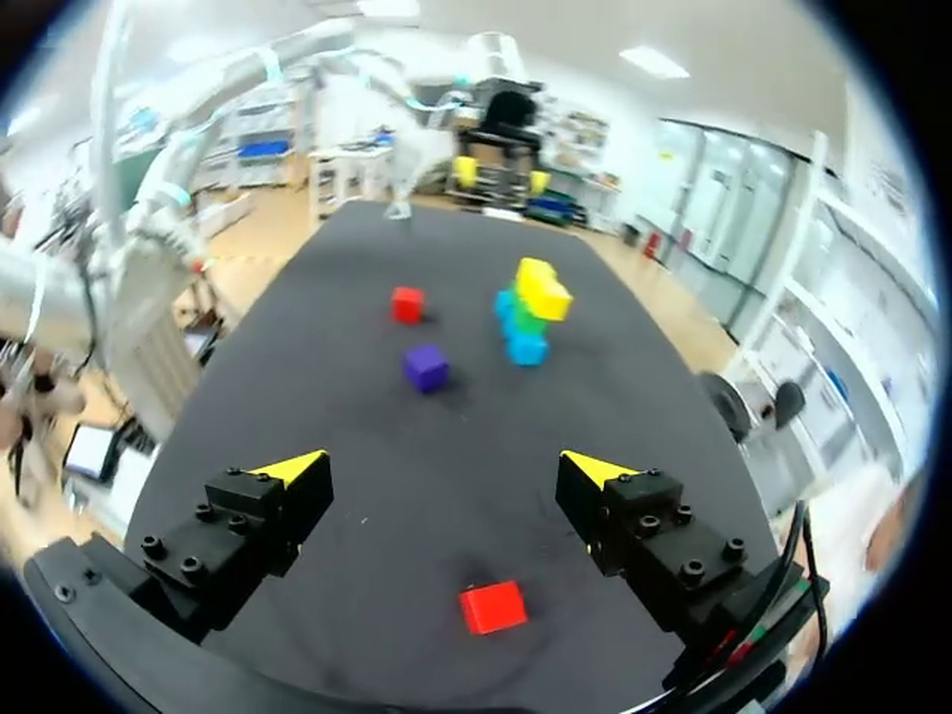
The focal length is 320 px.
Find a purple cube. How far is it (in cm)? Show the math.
Position in the image: (424, 363)
Endpoints: (416, 348), (436, 388)
Apparent size = sqrt((436 - 416)^2 + (388 - 348)^2) = 45 px
Physical size ≈ 4.3 cm
Distance = focal length * physical size / apparent size = 320 * 4.3 / 45 = 30.6 cm
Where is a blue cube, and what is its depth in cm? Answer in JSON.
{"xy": [527, 350], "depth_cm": 34.3}
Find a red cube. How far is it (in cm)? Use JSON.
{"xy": [408, 298], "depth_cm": 36.7}
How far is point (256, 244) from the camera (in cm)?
213.0
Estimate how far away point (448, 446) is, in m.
0.256
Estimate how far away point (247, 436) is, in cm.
21.7
